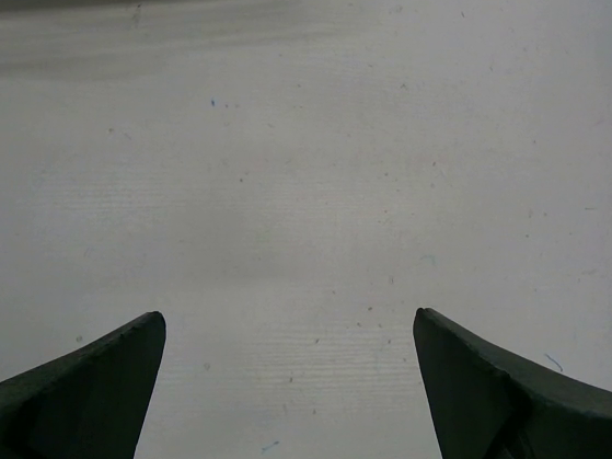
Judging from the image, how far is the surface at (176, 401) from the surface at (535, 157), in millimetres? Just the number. 366
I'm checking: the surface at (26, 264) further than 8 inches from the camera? Yes
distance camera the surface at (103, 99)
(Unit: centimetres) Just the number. 31.9
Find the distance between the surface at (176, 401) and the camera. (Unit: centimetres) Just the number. 31.3
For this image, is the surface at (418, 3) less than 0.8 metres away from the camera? Yes
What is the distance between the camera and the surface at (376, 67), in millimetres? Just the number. 360
